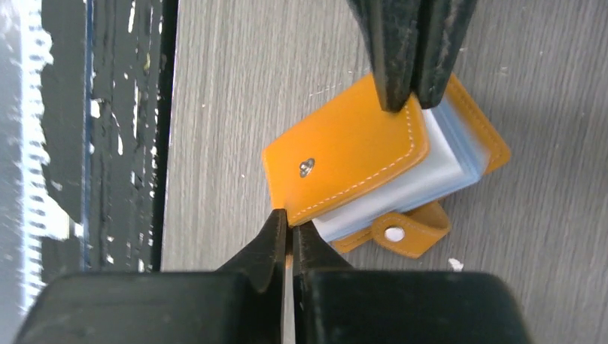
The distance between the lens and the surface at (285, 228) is 118 mm.
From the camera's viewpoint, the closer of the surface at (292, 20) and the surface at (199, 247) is the surface at (292, 20).
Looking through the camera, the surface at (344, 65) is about 187 mm away.
